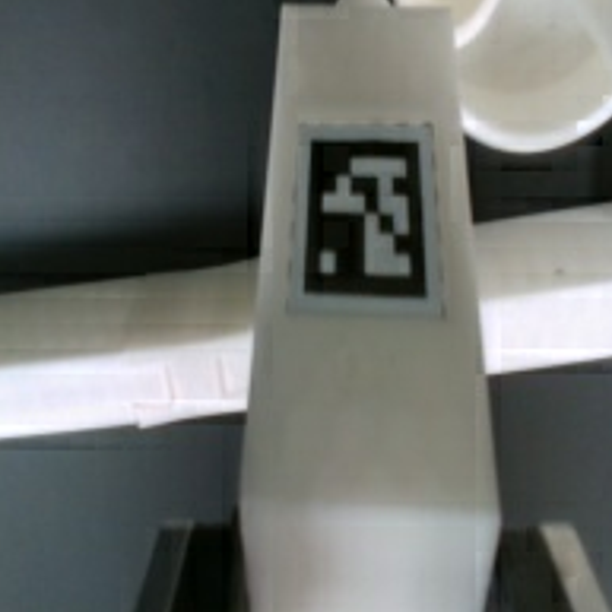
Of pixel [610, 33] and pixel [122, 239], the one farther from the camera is pixel [122, 239].
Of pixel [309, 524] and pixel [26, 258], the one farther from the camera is pixel [26, 258].
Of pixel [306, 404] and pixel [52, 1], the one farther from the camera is pixel [52, 1].
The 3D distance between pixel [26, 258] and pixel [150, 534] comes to 0.10 m.
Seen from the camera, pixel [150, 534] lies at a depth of 0.27 m.
